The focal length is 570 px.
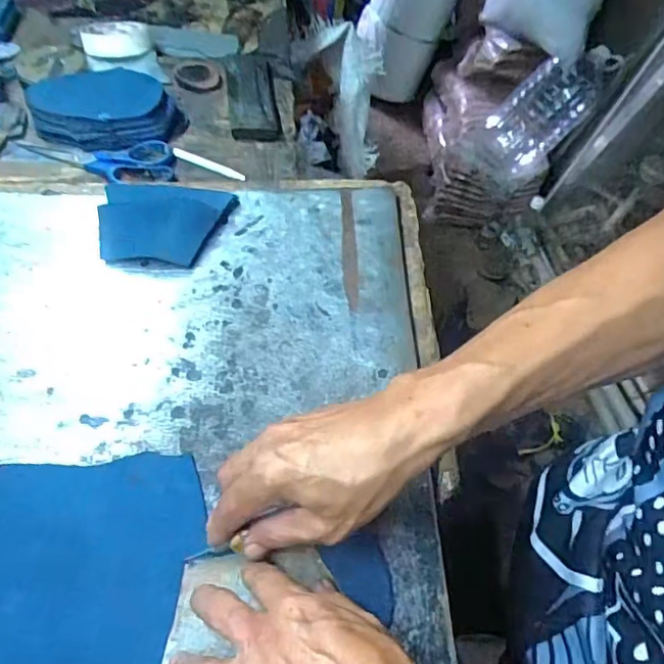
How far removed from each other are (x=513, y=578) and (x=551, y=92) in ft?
4.752

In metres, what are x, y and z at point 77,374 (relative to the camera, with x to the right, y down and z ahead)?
(-0.198, 0.033, 0.446)

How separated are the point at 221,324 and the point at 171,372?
0.058 meters

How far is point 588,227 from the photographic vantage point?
5.749 ft

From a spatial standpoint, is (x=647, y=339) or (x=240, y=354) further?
(x=240, y=354)

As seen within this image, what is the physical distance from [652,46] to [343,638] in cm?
176.7

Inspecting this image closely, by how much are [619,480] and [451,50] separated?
77.01 inches

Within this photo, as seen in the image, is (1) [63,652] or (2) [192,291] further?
(2) [192,291]

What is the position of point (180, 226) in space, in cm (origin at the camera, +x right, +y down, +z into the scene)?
(-13.5, -9.4, 51.3)

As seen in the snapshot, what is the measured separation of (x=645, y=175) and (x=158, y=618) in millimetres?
1791

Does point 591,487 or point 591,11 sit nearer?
point 591,487

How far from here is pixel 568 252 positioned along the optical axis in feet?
5.744

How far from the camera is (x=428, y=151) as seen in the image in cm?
202.7

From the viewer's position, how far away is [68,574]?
1.171ft

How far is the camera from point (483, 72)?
1820 millimetres

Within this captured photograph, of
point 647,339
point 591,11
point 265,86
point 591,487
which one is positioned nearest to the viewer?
point 647,339

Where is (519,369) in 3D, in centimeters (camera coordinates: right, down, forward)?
(10.1, 2.0, 31.0)

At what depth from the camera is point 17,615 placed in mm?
340

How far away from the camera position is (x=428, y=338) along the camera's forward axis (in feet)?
1.579

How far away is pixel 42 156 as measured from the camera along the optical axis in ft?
2.002

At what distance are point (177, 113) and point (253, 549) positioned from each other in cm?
50.7

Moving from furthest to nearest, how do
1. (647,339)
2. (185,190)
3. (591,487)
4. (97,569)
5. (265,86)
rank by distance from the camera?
(265,86) → (185,190) → (591,487) → (97,569) → (647,339)

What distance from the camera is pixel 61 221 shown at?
0.528 metres
